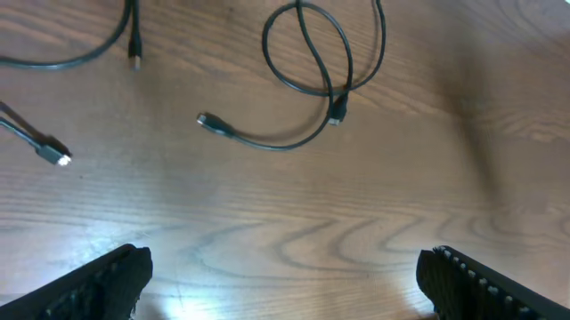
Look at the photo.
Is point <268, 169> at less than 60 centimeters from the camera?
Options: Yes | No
Yes
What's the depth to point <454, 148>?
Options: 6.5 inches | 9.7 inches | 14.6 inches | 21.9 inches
21.9 inches
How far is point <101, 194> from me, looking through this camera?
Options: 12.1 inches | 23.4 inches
12.1 inches
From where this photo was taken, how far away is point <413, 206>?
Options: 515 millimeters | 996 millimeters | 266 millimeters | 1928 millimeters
515 millimeters
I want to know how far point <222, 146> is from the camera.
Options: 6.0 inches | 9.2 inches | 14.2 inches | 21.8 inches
14.2 inches
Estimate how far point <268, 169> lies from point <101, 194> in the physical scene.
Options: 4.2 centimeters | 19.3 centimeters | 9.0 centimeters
19.3 centimeters
